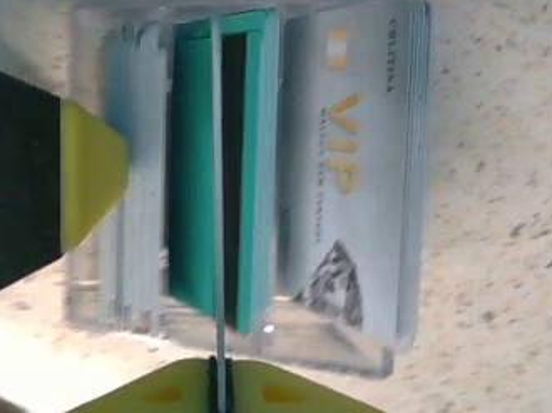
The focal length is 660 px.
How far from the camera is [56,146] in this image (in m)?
0.14

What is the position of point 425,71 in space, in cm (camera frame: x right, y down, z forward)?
(3.7, -3.4, 16.4)

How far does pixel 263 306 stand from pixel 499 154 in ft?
0.34

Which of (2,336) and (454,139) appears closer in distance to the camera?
(454,139)

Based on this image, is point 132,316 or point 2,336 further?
point 2,336

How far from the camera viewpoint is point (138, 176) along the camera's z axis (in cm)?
18.6

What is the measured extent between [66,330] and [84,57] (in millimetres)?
107

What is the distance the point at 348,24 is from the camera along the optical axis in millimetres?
173

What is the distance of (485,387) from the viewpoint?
24.5 centimetres

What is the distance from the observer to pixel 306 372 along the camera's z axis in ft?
0.82

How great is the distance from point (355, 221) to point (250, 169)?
1.23 inches

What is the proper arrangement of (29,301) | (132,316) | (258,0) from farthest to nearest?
(29,301), (258,0), (132,316)

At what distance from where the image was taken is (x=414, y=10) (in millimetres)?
161

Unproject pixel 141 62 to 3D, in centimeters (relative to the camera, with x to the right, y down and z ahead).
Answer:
(-3.8, -4.1, 18.2)

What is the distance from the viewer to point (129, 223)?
18.7 centimetres

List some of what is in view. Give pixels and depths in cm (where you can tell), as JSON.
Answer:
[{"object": "credit cards", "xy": [255, 163], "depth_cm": 17.8}, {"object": "edge-on card", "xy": [219, 296]}]

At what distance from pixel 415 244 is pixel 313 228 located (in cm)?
3.0

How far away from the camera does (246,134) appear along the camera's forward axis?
18.0 cm
